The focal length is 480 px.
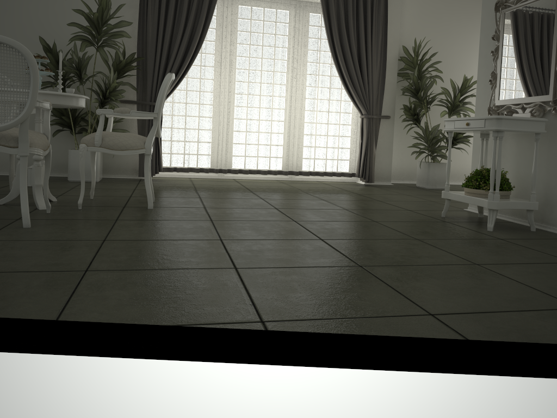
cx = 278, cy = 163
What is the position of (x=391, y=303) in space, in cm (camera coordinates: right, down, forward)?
(41, 50, 173)

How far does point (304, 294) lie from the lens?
5.88ft

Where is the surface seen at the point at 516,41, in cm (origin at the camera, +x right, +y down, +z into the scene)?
(188, -96, 380)

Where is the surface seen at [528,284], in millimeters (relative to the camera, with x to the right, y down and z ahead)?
(1068, 518, 2052)

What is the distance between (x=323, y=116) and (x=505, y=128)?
338 cm

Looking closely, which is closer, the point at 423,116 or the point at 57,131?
the point at 57,131

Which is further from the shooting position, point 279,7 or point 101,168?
point 279,7

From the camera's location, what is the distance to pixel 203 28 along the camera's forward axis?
19.7 ft

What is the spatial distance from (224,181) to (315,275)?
13.9 feet

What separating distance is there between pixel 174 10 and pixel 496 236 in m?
4.53

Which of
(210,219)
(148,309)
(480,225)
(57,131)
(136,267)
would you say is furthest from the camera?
(57,131)

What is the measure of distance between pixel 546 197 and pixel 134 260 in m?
2.96

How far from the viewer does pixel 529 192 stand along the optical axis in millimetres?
3696

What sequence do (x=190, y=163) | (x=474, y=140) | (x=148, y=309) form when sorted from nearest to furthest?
(x=148, y=309)
(x=474, y=140)
(x=190, y=163)

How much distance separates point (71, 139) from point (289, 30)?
320 centimetres

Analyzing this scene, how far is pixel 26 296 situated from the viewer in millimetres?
1634

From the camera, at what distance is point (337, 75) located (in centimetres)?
651

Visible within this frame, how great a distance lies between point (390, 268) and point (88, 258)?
138 cm

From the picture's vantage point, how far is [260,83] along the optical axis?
20.6 feet

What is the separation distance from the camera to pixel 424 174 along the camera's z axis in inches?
258

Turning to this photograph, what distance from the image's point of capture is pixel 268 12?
20.6ft

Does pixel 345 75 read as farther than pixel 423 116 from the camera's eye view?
No

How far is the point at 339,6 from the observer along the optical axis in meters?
6.29
